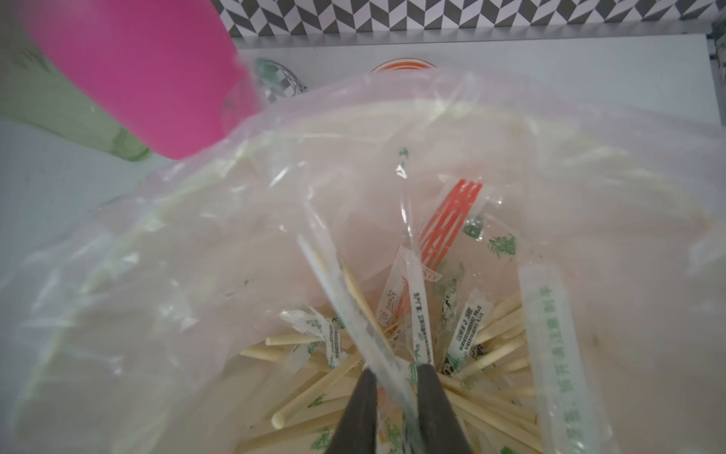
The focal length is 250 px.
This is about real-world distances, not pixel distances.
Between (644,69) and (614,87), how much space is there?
4.8 cm

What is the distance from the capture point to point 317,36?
37.5 centimetres

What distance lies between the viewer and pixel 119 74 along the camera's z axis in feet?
0.383

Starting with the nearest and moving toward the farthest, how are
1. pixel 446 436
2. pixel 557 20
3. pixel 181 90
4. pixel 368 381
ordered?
pixel 446 436 → pixel 368 381 → pixel 181 90 → pixel 557 20

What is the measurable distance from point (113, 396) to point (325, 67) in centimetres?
40.7

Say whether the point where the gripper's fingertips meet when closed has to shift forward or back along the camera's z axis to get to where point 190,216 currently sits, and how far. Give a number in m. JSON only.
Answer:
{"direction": "back", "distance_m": 0.031}

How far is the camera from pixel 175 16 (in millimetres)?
114

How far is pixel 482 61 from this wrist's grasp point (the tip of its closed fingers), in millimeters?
413

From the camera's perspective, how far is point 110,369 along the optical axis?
0.215ft

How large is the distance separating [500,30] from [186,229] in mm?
446

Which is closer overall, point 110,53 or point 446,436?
point 446,436

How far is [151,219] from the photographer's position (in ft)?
0.196

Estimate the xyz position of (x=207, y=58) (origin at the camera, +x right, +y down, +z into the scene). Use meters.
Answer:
(-0.092, -0.088, 0.133)

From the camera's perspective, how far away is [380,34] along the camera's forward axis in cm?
36.5

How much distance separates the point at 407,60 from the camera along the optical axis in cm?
36.2

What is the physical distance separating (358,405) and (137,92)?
0.167 metres

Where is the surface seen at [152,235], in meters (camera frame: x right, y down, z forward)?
(-0.055, 0.000, 0.061)

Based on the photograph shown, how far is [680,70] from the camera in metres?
0.343

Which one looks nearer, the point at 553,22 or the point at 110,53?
the point at 110,53

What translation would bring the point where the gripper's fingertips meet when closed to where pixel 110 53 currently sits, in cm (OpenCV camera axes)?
(-11.8, -12.5, 1.4)

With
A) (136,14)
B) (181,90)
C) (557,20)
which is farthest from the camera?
(557,20)

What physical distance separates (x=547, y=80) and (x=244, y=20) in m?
0.433

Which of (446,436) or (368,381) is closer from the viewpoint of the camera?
(446,436)

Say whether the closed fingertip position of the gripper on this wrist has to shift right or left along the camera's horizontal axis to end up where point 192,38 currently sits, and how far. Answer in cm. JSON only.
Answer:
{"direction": "left", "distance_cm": 9.3}

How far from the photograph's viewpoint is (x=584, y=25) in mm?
342

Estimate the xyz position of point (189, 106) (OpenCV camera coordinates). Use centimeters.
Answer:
(-10.6, -6.7, 13.9)

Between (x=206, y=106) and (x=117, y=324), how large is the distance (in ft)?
0.412
